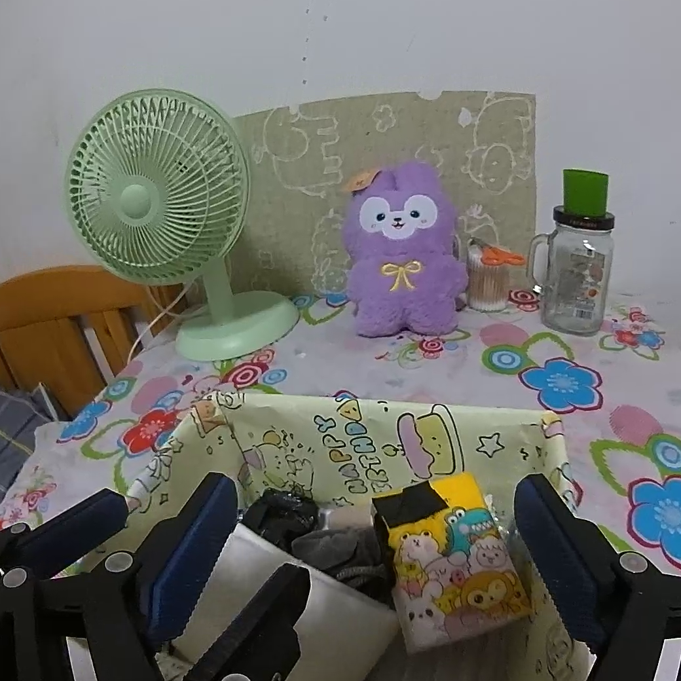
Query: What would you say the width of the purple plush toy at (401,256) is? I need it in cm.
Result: Width-wise, the purple plush toy at (401,256) comes in at 12.5 cm.
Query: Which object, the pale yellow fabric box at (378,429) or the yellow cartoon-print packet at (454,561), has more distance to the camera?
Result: Of the pale yellow fabric box at (378,429) and the yellow cartoon-print packet at (454,561), the more remote from the camera is the pale yellow fabric box.
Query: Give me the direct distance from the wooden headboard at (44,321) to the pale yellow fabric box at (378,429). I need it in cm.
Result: The wooden headboard at (44,321) and the pale yellow fabric box at (378,429) are 85.6 cm apart.
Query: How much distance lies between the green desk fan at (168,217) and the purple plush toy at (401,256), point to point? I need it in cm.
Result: The straight-line distance between the green desk fan at (168,217) and the purple plush toy at (401,256) is 24.7 cm.
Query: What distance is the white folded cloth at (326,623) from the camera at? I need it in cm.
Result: Seen from the camera, the white folded cloth at (326,623) lies at a depth of 14.1 cm.
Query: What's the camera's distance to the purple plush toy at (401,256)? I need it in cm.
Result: From where the picture was taken, the purple plush toy at (401,256) is about 42.9 cm away.
